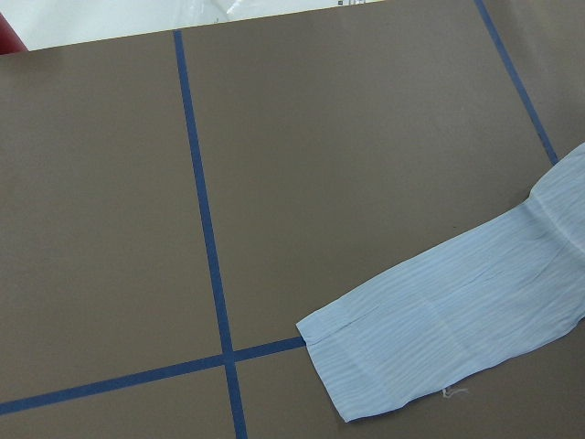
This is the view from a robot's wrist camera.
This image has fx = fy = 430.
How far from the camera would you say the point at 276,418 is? around 0.385 m
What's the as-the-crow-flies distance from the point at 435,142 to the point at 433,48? around 0.137 m
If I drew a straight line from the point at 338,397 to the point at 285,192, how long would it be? around 0.212 m
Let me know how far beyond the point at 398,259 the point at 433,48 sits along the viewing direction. around 0.096 m
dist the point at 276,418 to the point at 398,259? around 0.195 m
